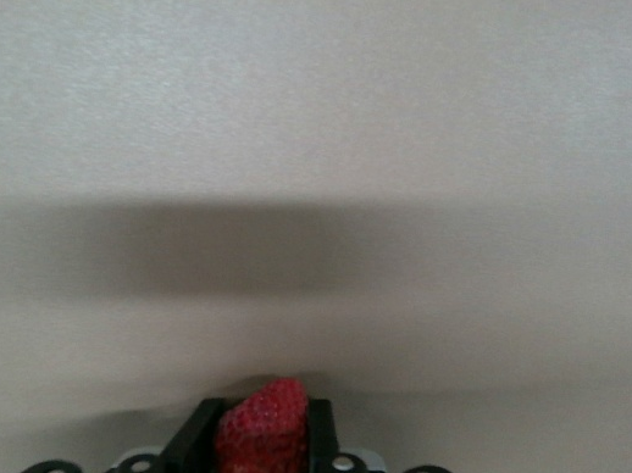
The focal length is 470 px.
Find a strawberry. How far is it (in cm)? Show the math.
Position in the image: (260, 441)
Opposite edges: (215, 444), (306, 442)
Size in the image = √((306 − 215)² + (444 − 442)²) = 91 px
Physical size ≈ 2.6 cm
Depth = focal length × physical size / size in the image = 470 × 2.6 / 91 = 13.4 cm
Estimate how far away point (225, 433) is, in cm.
13.6
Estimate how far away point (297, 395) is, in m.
0.14
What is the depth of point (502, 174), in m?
0.15
